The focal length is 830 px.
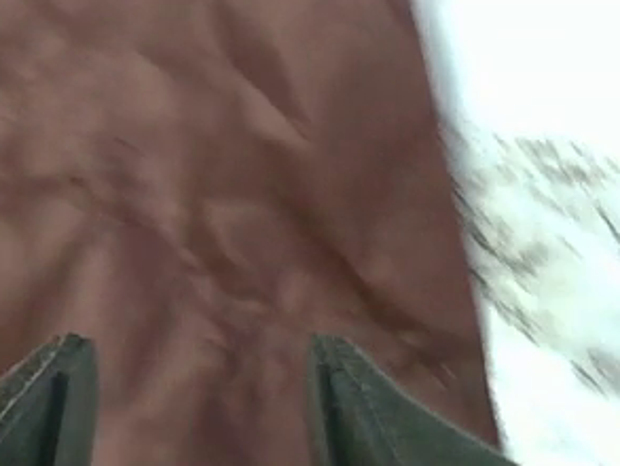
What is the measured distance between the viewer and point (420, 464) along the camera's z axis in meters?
0.09

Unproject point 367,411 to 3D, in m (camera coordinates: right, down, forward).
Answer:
(0.007, 0.022, 0.103)

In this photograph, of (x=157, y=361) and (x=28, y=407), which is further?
(x=157, y=361)

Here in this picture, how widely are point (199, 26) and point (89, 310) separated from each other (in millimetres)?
103

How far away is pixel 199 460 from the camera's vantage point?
0.28 metres

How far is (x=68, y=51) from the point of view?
0.27m

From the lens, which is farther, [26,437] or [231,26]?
[231,26]

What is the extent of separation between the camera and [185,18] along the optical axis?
26.0 centimetres

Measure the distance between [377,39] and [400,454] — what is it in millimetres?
180

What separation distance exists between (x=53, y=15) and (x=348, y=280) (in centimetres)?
13.0

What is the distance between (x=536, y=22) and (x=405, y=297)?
0.290ft

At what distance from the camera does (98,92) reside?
0.27 m

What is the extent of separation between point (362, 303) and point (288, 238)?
0.03 m

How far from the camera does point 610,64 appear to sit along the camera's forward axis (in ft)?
0.78

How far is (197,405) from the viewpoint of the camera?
0.911 feet

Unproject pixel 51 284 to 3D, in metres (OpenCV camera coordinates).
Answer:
(-0.091, 0.018, 0.284)

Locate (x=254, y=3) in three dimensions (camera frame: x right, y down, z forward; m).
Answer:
(-0.017, -0.070, 0.256)

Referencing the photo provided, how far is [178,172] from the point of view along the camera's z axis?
0.27 m

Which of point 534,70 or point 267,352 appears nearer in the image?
point 534,70

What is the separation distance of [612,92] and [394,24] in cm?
6.4

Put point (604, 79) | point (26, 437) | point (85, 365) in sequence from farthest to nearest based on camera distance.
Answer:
point (604, 79)
point (85, 365)
point (26, 437)

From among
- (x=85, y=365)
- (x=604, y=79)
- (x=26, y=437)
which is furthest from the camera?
(x=604, y=79)

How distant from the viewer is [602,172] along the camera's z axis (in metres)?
0.24
